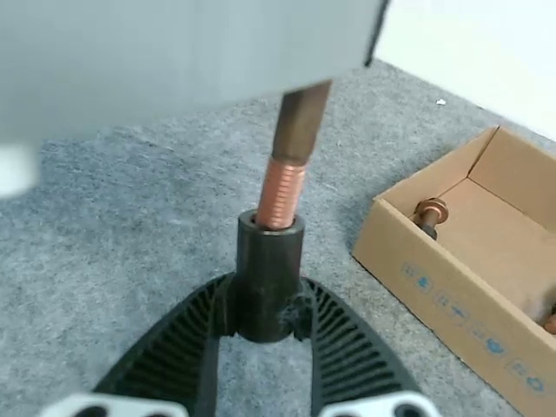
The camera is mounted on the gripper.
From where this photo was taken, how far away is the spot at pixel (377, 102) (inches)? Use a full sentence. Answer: Measured from the camera, the spot at pixel (377, 102) is 15.8 inches away.
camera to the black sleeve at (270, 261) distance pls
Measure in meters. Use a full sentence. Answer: The camera sees the black sleeve at (270, 261) at a depth of 0.102 meters.
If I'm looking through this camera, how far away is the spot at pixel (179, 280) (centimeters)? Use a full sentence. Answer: The camera is separated from the spot at pixel (179, 280) by 22.4 centimeters.
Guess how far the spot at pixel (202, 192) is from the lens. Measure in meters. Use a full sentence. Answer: The distance from the camera to the spot at pixel (202, 192) is 0.276 meters.
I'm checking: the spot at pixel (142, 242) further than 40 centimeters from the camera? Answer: No.
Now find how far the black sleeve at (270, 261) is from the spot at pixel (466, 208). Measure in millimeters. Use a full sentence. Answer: The straight-line distance between the spot at pixel (466, 208) and the black sleeve at (270, 261) is 242 millimeters.
